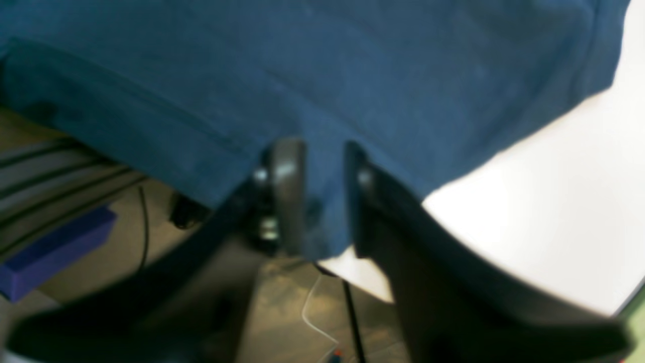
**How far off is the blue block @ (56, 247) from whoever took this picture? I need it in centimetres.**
25.2 cm

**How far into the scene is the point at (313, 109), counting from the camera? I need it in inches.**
5.8 in

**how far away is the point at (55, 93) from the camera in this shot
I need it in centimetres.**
13.7 cm

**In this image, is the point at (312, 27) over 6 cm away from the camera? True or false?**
true

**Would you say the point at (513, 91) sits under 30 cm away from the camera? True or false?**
true

